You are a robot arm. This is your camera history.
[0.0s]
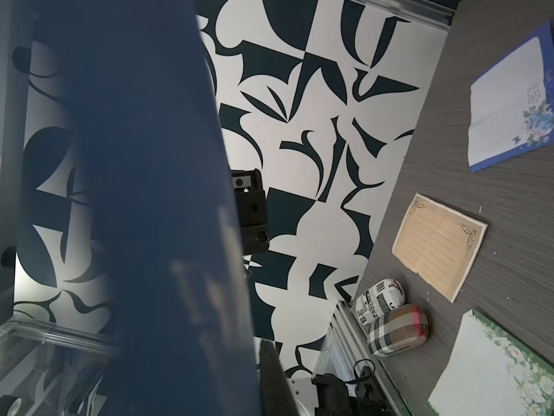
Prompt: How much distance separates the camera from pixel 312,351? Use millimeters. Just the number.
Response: 841

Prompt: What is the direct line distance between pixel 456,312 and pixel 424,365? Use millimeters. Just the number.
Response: 106

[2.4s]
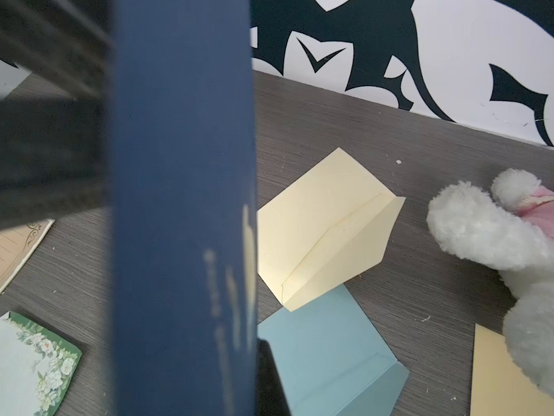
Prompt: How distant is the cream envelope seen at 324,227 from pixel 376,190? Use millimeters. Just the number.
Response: 97

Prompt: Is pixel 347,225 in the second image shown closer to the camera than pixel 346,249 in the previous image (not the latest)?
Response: Yep.

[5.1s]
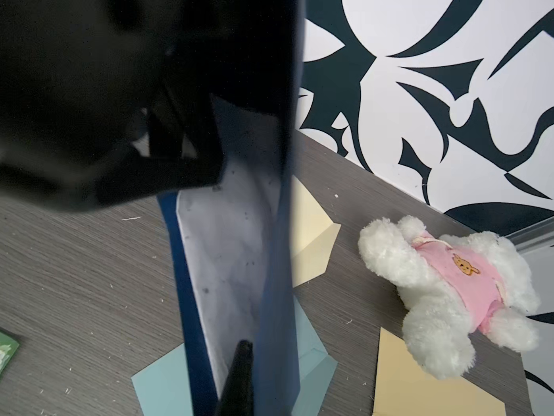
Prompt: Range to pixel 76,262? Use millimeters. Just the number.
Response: 304

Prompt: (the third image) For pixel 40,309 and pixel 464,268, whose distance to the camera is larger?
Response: pixel 464,268

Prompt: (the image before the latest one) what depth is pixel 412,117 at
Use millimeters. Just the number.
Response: 467

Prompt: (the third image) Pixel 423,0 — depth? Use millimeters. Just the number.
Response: 397

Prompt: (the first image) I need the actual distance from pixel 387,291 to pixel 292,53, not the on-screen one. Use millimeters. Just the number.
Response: 540

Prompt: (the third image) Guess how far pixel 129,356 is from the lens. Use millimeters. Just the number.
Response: 285

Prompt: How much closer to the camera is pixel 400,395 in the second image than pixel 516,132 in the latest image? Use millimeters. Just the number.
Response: 196

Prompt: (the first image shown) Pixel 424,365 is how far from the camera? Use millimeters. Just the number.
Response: 470

